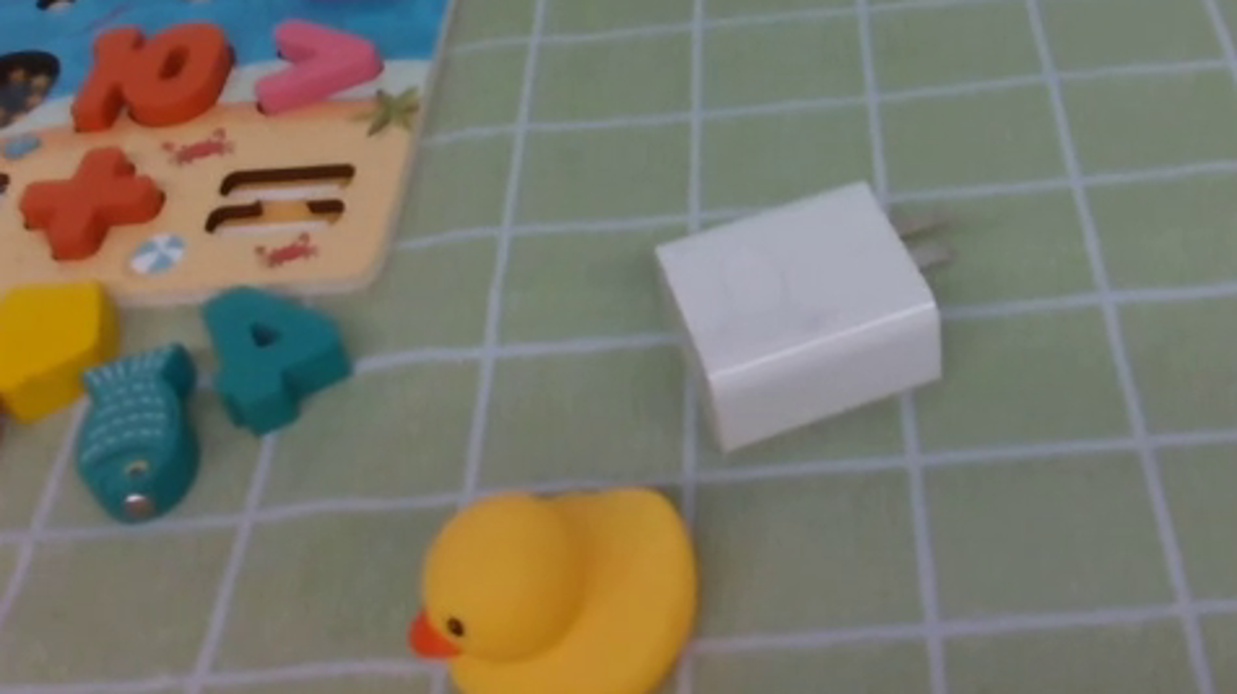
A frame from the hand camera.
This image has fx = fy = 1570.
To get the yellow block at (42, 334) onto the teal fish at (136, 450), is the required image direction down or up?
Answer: down
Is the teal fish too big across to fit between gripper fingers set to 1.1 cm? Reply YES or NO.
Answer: YES
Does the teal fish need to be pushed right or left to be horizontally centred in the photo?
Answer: right
